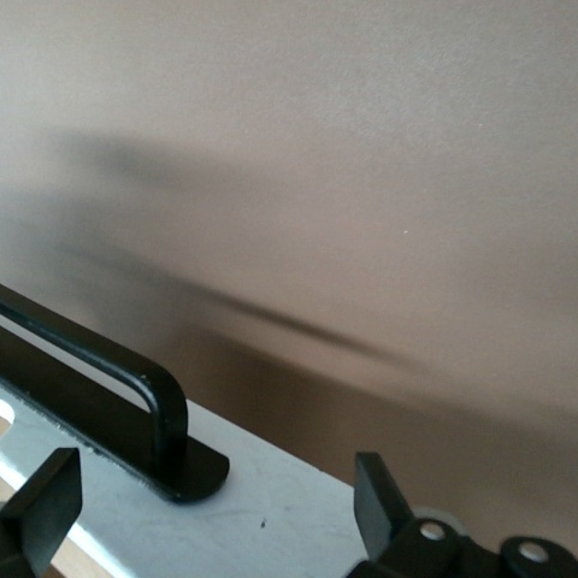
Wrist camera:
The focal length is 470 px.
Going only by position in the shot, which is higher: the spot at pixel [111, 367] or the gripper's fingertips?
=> The spot at pixel [111, 367] is higher in the shot.
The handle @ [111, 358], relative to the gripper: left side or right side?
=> The answer is left.
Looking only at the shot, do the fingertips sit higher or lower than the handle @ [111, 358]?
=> The fingertips are lower in the shot.
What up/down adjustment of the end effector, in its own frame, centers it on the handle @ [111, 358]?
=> Move the gripper 0.033 m up.
